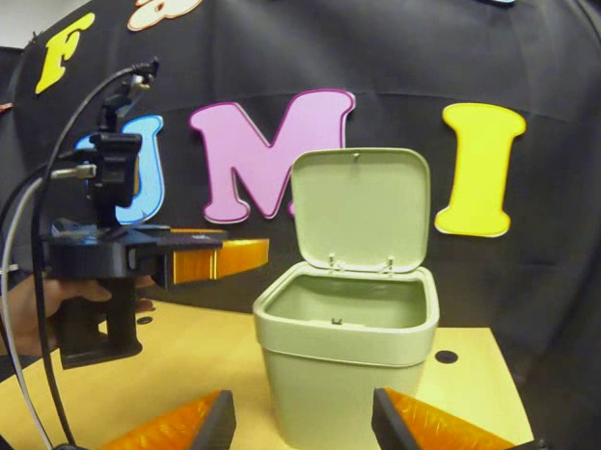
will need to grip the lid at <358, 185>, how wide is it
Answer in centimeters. 18.1 centimeters
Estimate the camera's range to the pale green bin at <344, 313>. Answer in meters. 0.487 meters
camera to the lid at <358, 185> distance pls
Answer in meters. 0.387 meters
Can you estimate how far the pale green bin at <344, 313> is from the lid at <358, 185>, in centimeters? 22.8 centimeters
